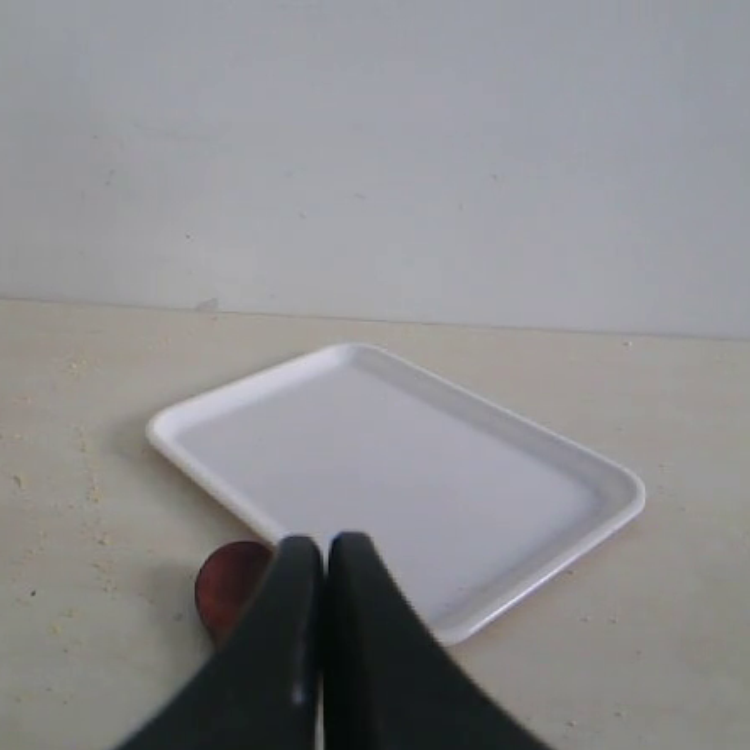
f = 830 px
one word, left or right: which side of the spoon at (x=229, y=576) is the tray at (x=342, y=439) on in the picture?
Right
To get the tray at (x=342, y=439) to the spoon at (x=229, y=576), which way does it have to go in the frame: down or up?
Down
